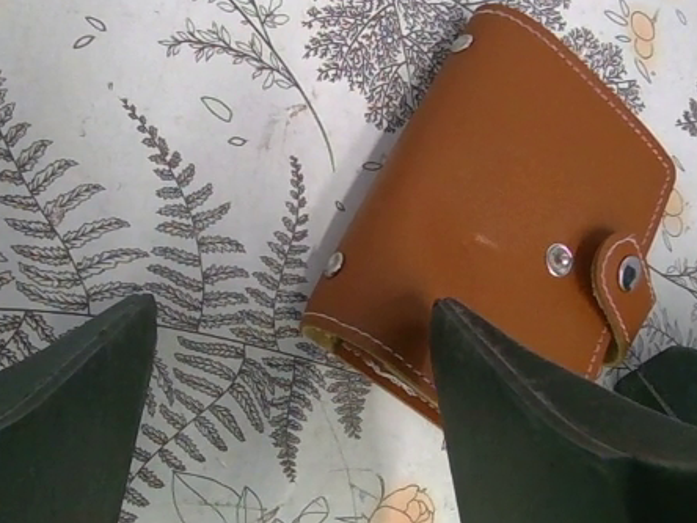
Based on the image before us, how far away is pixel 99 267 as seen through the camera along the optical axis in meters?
0.146

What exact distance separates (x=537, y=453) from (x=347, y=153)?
0.104 meters

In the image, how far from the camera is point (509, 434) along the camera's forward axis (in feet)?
0.332

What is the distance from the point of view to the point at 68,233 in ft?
0.471

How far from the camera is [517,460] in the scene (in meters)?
0.097

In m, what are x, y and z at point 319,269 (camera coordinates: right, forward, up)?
(-0.008, 0.170, -0.002)

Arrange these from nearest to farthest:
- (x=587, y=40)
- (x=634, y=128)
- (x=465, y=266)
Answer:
1. (x=465, y=266)
2. (x=634, y=128)
3. (x=587, y=40)

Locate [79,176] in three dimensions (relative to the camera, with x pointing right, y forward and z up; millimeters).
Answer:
(-60, 145, 19)

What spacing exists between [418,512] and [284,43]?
125 mm

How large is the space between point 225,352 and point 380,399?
0.141 ft

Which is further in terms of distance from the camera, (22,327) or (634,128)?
(634,128)

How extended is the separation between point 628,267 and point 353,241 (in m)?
0.075

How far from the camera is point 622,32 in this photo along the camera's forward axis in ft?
0.737

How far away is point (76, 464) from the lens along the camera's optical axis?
100 millimetres

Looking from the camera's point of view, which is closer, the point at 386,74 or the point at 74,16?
the point at 74,16

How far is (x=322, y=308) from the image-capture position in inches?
6.07

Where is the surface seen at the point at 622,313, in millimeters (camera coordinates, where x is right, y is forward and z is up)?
(72, 183, -13)

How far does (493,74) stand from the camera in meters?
0.177

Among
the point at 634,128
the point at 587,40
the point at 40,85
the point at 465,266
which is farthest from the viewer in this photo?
the point at 587,40

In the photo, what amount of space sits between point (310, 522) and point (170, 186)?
0.086 m

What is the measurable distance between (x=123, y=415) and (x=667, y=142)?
19.4 cm

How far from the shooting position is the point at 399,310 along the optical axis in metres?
0.157

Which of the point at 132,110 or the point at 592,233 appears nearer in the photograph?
the point at 132,110
